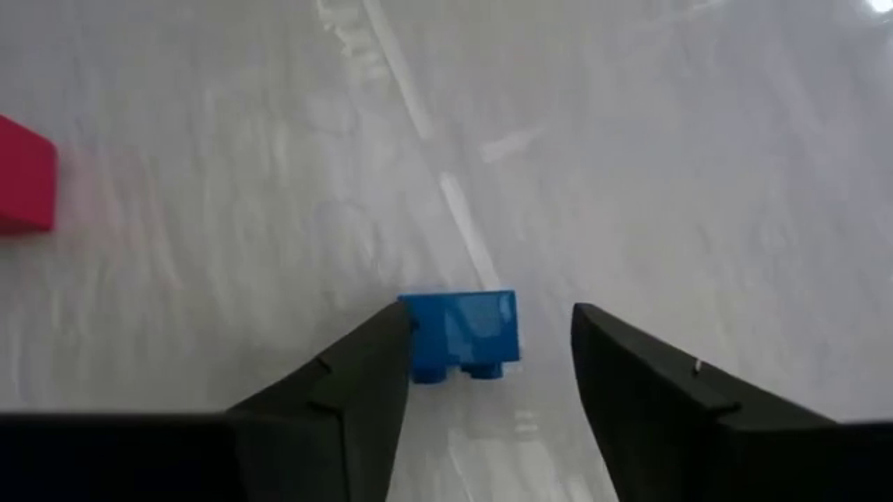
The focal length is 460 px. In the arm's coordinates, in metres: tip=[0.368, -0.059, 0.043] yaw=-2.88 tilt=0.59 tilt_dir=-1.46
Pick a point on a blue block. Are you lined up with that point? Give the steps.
Blue block: pixel (461, 335)
Going straight down, the gripper lands at: (480, 330)
Error right in the picture ≈ -0.004 m
Error up in the picture ≈ -0.001 m
Picture right, in the arm's axes = (cos(yaw), sin(yaw)) = (cos(-2.88), sin(-2.88)) = (-0.966, -0.259)
Picture up, in the arm's axes = (-sin(yaw), cos(yaw)) = (0.259, -0.966)
Move = error right × picture right + error up × picture up = -0.004 × (-0.966, -0.259) + (-0.001) × (0.259, -0.966) = (0.004, 0.002) m
Target = tip + move = (0.368, -0.059) + (0.004, 0.002) = (0.372, -0.057) m
Distance to move = √(0.004² + 0.002²) = 0.004 m
Lined up (within 0.02 m)? 0.004 < 0.02, so yes
